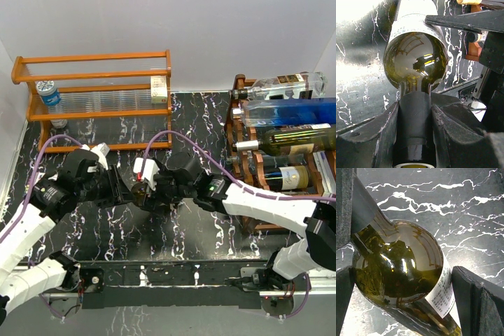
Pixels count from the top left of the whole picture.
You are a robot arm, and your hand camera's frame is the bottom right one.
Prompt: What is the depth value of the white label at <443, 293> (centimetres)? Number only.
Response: 13.6

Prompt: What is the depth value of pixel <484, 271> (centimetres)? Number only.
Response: 32.3

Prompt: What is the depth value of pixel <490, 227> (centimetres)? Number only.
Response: 33.8

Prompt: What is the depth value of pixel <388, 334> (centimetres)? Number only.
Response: 27.7

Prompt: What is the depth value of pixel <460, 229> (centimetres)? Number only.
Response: 32.6

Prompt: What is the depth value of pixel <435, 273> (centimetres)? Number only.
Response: 12.6

